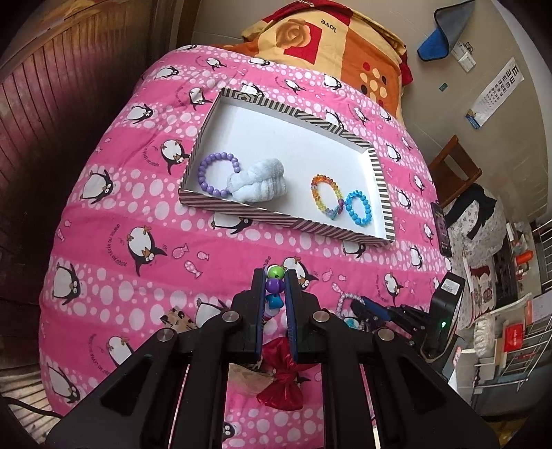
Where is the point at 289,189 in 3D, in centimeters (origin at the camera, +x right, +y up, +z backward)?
(2.4, 5.5, -31.3)

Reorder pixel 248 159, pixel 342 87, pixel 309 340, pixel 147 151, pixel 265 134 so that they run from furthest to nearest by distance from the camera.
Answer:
pixel 342 87, pixel 265 134, pixel 248 159, pixel 147 151, pixel 309 340

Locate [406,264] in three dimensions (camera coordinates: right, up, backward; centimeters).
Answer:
(26.3, -7.6, -35.8)

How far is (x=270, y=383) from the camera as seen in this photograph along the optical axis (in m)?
0.181

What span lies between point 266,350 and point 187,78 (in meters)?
0.462

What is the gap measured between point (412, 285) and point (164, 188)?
0.453 meters

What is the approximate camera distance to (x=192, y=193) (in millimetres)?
219

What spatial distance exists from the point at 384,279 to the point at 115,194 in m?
0.423

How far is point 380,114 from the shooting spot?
19.48 inches

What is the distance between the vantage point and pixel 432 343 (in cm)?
14.5

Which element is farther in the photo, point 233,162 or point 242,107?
point 242,107

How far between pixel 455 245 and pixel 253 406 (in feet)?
5.060

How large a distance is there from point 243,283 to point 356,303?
0.161m

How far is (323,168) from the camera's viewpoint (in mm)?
358

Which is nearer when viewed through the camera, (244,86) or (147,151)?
(147,151)

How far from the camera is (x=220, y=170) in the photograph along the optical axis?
28.2 centimetres

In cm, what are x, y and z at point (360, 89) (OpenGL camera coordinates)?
(25.1, 39.4, -48.6)

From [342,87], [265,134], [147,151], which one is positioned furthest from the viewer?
[342,87]

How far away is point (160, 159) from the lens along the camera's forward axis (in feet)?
0.835

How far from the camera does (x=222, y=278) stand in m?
0.232

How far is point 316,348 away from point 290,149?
1.088 feet

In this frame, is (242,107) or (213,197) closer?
(213,197)

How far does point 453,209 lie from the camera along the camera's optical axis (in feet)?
3.492
